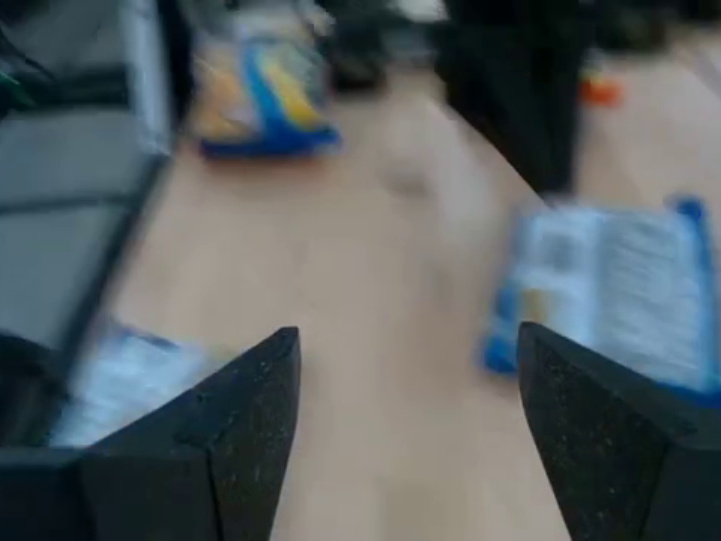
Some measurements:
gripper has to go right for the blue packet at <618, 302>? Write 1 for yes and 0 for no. 1
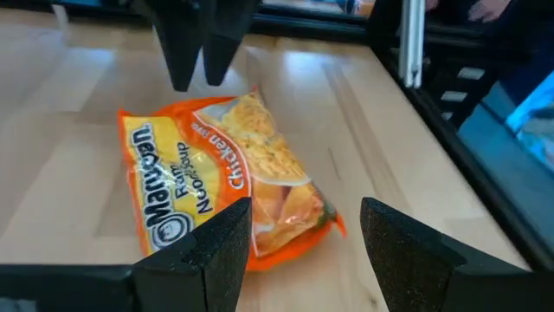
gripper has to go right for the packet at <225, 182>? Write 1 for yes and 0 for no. 0
